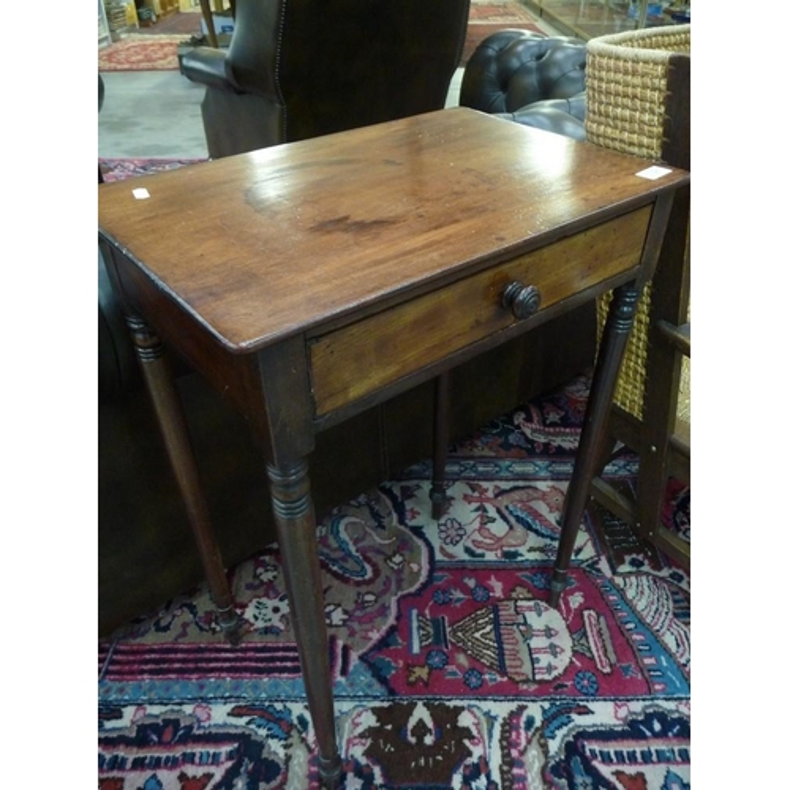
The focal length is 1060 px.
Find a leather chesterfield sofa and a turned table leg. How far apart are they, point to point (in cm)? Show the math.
Leather chesterfield sofa: at (530, 81), depth ≈ 257.5 cm
Turned table leg: at (184, 468), depth ≈ 149.4 cm
Gap in the image plane ≈ 106.3 cm
Depth gap = 257.5 - 149.4 = 108.1 cm
Distance = √(gap in the image plane² + depth gap²) = √(106.3² + 108.1²) = 151.6 cm
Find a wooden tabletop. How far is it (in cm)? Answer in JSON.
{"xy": [359, 217], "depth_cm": 126.5}
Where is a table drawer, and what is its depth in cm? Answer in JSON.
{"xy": [465, 313], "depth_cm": 122.8}
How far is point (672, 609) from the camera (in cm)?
175.7
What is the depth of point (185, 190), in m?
1.344
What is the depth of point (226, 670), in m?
1.672
